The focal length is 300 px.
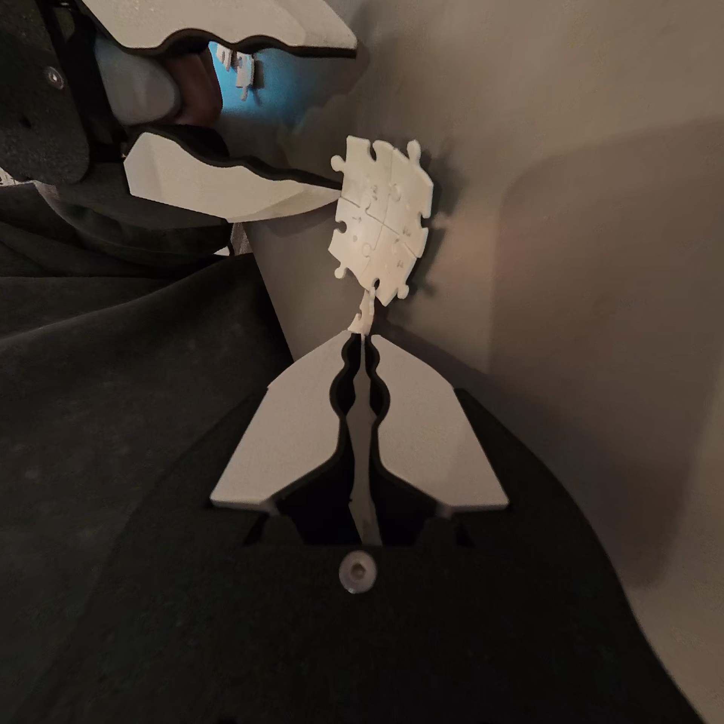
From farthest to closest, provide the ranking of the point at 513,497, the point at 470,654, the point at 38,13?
1. the point at 38,13
2. the point at 513,497
3. the point at 470,654

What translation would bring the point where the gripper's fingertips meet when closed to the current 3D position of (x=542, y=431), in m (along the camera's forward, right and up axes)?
(-0.045, 0.059, -0.033)

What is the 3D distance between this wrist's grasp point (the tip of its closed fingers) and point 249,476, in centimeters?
8.7

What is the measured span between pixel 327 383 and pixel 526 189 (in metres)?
0.080

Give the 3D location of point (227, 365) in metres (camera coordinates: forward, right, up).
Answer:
(0.254, -0.112, -0.003)

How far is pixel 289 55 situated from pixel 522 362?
19.6 centimetres

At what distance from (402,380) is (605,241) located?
0.206 feet

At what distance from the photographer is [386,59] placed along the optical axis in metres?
0.112

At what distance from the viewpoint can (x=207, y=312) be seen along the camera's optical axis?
0.277 meters

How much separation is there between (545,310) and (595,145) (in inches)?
1.57

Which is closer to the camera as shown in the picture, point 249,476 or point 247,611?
point 247,611

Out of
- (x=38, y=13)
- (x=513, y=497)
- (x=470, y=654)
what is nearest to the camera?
(x=470, y=654)

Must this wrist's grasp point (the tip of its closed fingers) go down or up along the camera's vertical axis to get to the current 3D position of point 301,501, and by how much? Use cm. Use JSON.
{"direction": "down", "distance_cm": 4.0}

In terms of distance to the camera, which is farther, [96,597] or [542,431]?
[542,431]

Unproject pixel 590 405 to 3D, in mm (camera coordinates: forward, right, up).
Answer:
(85, 64, -12)

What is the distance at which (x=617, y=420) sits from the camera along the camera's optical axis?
8.1 centimetres

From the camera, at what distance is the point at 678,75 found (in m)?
0.060

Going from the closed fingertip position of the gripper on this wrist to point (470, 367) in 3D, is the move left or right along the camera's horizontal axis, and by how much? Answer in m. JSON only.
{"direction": "right", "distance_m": 0.041}

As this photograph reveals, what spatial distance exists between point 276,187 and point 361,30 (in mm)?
67

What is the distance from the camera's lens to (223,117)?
250 mm

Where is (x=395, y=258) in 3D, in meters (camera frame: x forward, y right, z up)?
(0.124, 0.014, 0.042)

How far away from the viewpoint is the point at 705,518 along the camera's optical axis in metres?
0.071

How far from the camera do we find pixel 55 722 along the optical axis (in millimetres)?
36

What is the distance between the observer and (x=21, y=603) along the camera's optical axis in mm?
162

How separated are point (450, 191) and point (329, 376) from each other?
0.248ft

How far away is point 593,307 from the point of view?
7.9 centimetres

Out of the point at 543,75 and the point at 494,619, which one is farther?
the point at 543,75
